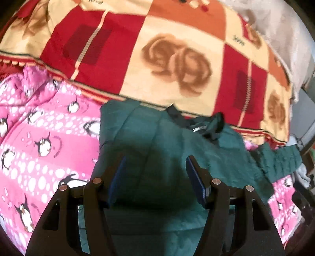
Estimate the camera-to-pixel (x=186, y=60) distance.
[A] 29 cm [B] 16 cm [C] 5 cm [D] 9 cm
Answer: A
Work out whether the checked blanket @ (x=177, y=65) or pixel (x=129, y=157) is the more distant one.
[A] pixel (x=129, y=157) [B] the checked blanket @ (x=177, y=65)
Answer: B
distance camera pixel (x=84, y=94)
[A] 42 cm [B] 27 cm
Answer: B
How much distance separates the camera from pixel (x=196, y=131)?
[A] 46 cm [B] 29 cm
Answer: B
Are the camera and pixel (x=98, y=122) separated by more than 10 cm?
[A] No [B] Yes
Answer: B
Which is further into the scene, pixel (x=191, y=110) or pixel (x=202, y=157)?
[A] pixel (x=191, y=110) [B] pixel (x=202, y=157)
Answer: A
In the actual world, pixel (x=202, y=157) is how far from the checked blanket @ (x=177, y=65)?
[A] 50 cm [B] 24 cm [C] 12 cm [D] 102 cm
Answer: B
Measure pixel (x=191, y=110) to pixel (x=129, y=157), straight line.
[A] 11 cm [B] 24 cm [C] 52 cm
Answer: B
